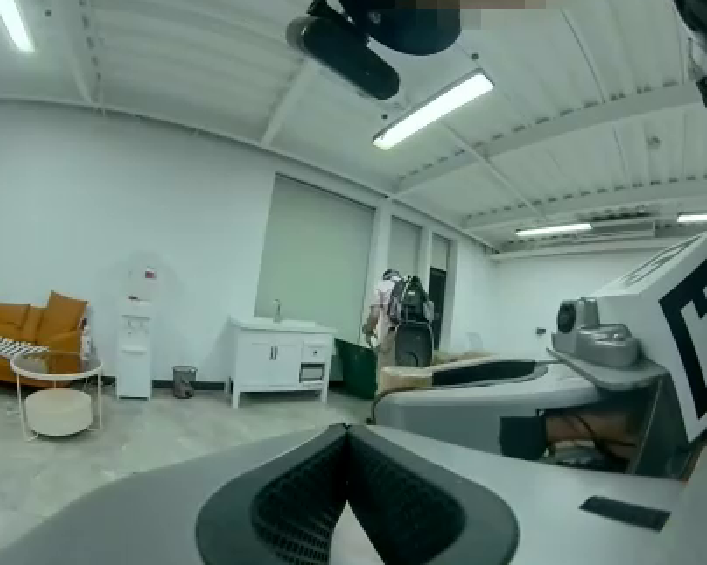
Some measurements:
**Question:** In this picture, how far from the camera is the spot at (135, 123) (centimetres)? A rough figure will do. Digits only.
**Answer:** 236

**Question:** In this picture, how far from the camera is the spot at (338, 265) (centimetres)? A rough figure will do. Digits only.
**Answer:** 396

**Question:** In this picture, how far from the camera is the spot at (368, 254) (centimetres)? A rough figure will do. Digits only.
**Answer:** 428

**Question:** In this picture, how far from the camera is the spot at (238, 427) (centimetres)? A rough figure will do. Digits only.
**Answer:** 200

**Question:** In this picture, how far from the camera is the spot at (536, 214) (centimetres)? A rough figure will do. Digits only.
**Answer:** 405

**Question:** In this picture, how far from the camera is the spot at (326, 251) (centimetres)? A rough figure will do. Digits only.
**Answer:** 385

